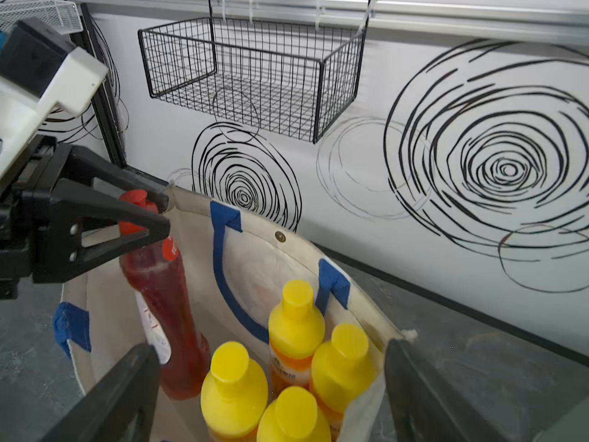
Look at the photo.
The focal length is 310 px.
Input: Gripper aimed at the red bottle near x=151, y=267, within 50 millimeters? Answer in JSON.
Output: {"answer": false}
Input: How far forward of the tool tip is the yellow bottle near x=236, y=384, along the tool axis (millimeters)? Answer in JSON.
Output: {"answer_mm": 68}
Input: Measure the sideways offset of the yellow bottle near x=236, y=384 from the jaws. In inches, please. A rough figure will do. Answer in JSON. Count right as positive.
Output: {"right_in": -1}
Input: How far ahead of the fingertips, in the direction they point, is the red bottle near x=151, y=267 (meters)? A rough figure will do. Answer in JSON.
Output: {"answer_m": 0.12}
